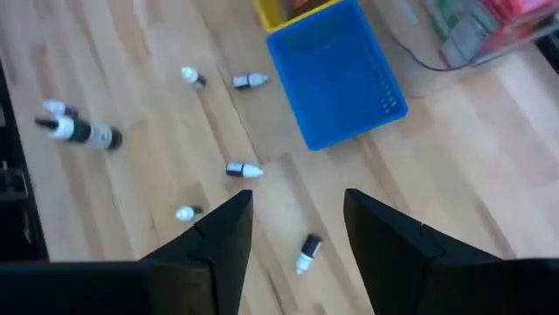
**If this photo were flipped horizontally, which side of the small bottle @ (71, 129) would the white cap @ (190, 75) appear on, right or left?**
Left

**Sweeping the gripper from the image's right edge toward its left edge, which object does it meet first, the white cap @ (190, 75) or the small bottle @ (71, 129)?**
The white cap

